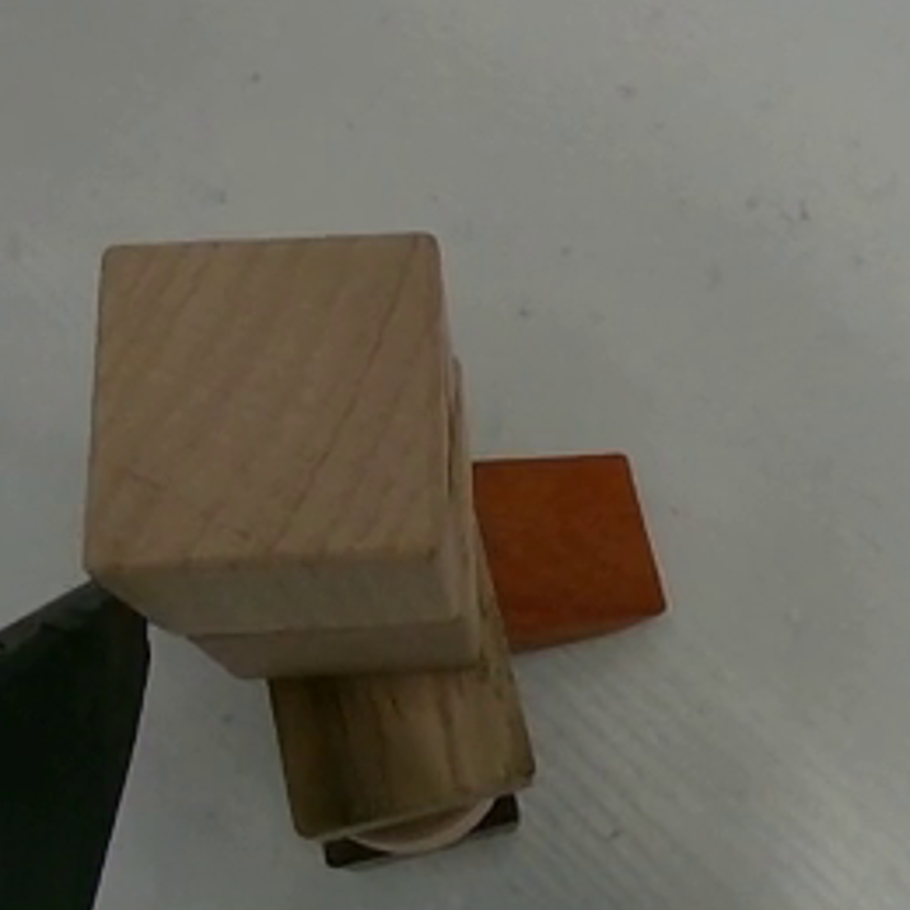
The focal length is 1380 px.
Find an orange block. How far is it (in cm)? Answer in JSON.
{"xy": [568, 551], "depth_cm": 23.2}
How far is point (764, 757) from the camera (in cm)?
23.8
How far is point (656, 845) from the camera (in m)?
0.232
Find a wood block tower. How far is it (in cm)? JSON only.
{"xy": [288, 467], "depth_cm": 11.5}
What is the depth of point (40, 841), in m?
0.118
